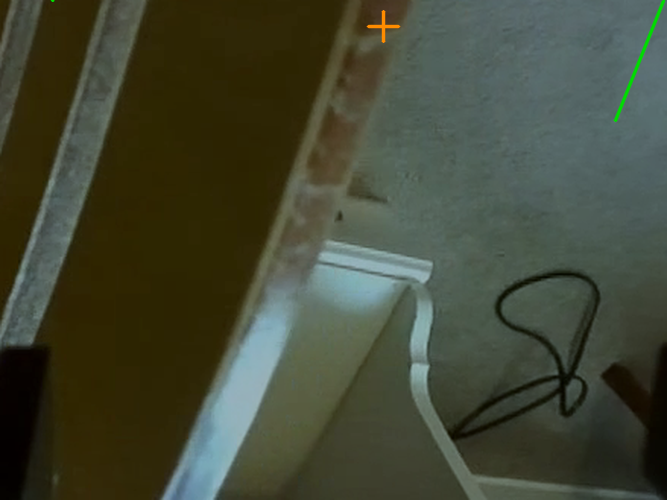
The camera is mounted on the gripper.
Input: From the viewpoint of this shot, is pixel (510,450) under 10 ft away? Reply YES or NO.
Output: YES
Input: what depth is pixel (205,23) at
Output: 0.6 ft
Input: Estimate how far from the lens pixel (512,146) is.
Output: 3.9 ft
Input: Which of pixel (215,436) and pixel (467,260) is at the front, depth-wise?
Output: pixel (215,436)
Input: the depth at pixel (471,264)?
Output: 4.2 ft
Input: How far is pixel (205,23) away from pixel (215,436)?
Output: 0.2 ft
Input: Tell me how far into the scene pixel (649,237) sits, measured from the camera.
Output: 4.4 ft
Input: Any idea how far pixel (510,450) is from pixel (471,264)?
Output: 1.1 ft
